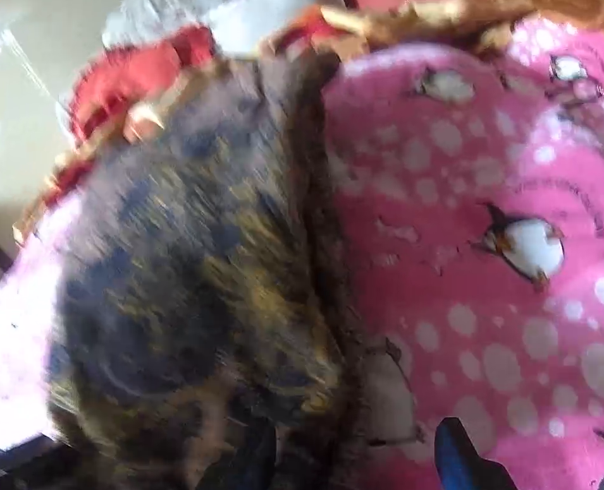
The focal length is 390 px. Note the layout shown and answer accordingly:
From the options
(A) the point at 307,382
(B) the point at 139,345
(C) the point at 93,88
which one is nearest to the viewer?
(A) the point at 307,382

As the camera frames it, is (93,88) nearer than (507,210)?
No

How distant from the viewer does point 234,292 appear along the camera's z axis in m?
0.155

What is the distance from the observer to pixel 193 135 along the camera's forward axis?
22.3cm

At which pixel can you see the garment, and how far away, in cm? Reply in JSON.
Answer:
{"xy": [195, 297], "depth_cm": 16.6}

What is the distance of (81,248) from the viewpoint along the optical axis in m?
0.232

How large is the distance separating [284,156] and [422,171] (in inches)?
3.78

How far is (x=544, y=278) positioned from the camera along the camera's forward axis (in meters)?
0.156

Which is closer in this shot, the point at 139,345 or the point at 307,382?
the point at 307,382

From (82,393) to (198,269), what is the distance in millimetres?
92

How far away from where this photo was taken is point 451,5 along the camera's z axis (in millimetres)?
370

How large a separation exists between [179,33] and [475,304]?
0.828 meters

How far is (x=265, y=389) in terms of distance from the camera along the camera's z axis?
0.133 metres

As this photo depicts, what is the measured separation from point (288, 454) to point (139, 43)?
3.296 feet

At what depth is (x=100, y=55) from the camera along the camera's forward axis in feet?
2.792

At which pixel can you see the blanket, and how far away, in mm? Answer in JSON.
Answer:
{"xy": [597, 260], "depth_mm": 137}

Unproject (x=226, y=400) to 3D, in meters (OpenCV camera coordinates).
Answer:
(-0.030, 0.059, 0.141)

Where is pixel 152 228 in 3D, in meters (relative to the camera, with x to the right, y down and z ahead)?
(-0.080, -0.011, 0.198)

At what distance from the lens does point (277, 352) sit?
13.4 centimetres
